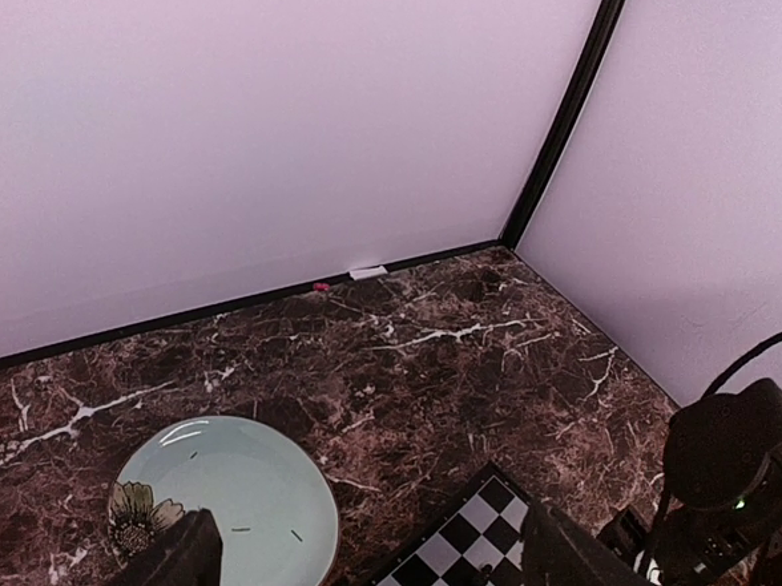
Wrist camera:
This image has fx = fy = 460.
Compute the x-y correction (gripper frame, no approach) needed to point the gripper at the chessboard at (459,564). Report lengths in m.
0.084 metres right and 0.275 metres down.
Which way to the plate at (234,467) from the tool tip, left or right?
Left.
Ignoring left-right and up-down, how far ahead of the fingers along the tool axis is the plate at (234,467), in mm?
226 millimetres.
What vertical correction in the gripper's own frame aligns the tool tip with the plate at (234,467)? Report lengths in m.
0.215 metres down.
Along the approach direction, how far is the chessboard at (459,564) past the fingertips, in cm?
16.1 centimetres.
